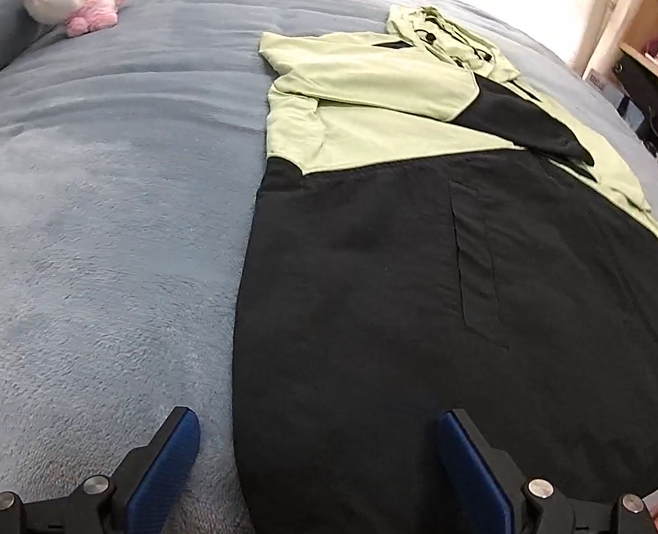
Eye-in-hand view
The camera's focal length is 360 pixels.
**Question:** More than 12 centimetres between the camera and the point at (47, 276)? Return a boolean.
**Answer:** true

**Question:** Point to a large hooded jacket.
**Answer:** (433, 286)

**Question:** Which of the point at (256, 371) or the blue-grey bed located at (55, 228) is the shorter distance from the camera?
**Answer:** the point at (256, 371)

**Question:** How far is the point at (115, 379) from the point at (604, 463) (cm)?
**Answer:** approximately 23.4 centimetres

